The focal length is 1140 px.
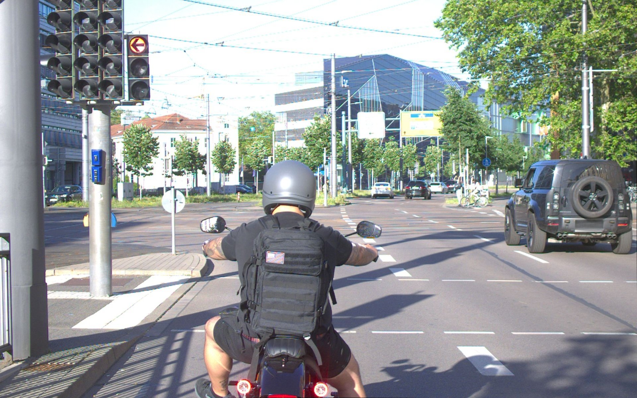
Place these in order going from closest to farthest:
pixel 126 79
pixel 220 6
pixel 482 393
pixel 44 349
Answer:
pixel 482 393 < pixel 44 349 < pixel 126 79 < pixel 220 6

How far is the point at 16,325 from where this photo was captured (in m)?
8.42

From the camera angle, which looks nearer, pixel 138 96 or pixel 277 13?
pixel 138 96

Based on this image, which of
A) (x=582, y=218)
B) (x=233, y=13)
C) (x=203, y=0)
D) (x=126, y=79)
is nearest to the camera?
(x=126, y=79)

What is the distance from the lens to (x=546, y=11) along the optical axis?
61.5 m

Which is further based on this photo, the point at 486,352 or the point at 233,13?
the point at 233,13

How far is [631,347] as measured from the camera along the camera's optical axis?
10.6 metres

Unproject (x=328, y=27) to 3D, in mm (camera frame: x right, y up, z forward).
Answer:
(334, 4437, 30225)

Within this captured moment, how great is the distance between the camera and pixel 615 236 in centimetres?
2171

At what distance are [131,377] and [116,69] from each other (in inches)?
229

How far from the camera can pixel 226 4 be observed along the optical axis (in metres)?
30.9

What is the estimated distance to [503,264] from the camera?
65.9 ft

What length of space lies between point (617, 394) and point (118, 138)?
7.79m

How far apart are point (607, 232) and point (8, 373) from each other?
15606 mm

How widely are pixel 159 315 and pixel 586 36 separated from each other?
5408 centimetres

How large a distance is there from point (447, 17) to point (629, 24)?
12909 millimetres

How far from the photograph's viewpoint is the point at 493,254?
2257cm

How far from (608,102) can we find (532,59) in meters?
5.11

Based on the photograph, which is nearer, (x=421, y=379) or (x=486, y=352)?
(x=421, y=379)

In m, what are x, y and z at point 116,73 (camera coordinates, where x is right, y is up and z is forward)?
(-2.40, 1.46, 13.70)

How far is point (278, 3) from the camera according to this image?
26901 mm

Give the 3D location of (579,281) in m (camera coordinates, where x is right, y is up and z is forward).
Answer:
(4.05, -1.32, 17.54)

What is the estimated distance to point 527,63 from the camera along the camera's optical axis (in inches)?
2722
